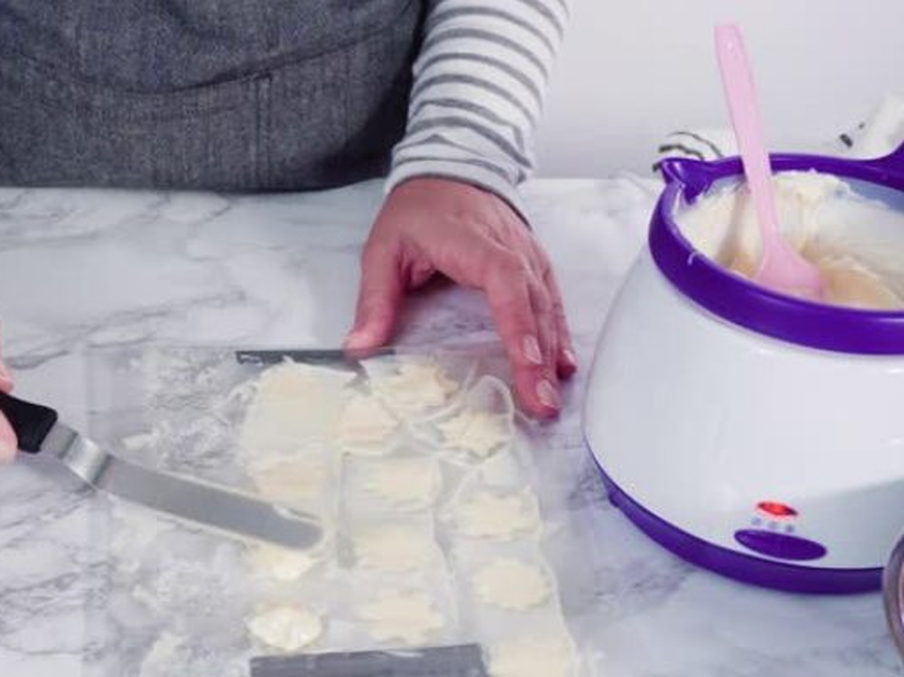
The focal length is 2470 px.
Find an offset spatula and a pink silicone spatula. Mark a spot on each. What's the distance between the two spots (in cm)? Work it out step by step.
Offset spatula: pixel (157, 483), depth ~ 116.6 cm
Pink silicone spatula: pixel (758, 173), depth ~ 112.9 cm
Difference across the image ~ 31.2 cm
Depth difference = 116.6 - 112.9 = 3.7 cm
Distance = sqrt(difference across the image**2 + depth difference**2) = sqrt(31.2**2 + 3.7**2) = 31.4 cm
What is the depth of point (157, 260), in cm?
134.1
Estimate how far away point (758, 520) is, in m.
1.102
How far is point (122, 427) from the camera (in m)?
1.216
